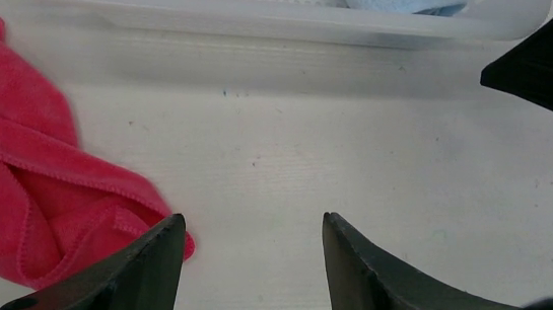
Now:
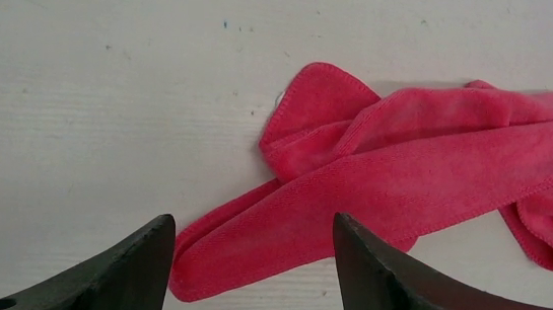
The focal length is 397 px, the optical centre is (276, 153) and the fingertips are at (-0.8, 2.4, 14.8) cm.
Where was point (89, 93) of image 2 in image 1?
[117, 161]
